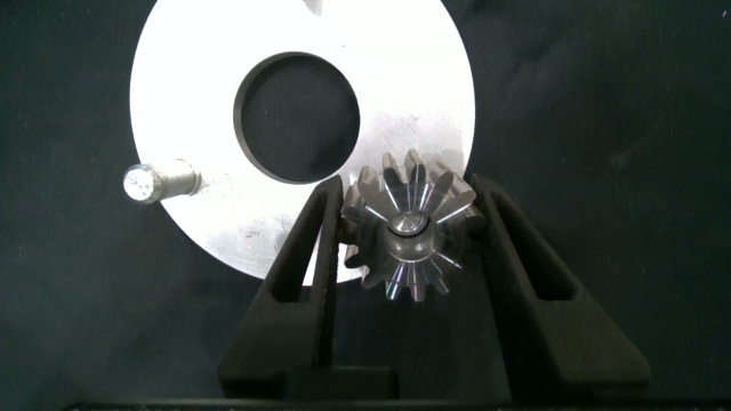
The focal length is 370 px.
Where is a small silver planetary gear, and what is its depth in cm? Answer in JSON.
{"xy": [412, 215], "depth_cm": 10.3}
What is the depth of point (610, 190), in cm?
14.5
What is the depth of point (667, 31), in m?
0.134
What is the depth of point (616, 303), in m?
0.154
